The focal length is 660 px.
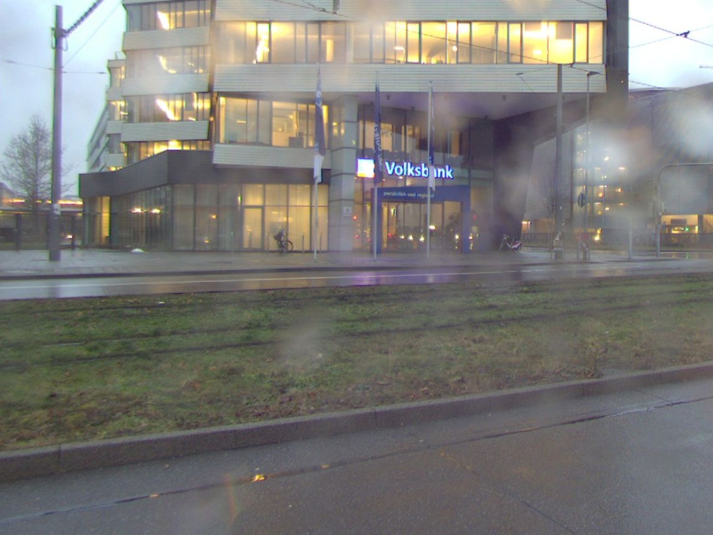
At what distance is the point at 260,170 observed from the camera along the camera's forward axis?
3860cm

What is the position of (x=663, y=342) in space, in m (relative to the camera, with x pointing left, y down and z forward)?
(-3.59, 0.86, 7.35)

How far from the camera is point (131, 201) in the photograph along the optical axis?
49361 millimetres

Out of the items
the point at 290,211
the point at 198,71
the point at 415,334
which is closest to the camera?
the point at 415,334

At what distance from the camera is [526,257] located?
1021 inches

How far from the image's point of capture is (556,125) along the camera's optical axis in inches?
1168

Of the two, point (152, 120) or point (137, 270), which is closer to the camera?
point (137, 270)

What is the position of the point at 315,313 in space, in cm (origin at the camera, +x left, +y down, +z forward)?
(60, 67, 1041)

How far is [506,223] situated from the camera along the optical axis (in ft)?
135

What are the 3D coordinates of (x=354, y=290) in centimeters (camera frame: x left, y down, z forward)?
(1, 48, 1452)

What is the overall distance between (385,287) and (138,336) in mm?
7387

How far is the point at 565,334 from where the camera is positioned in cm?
788

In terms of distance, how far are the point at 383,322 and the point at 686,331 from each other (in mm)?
4047

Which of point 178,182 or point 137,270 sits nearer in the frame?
point 137,270

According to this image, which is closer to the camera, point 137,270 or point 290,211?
point 137,270

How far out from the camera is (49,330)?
9.09 meters

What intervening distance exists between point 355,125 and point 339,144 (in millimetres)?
6275

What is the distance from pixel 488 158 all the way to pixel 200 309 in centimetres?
3470

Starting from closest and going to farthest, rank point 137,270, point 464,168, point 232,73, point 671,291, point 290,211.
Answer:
point 671,291, point 137,270, point 232,73, point 290,211, point 464,168

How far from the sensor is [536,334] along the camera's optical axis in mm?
7930

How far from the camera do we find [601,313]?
9.92 m

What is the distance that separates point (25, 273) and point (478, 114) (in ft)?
99.4

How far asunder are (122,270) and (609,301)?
42.9 feet
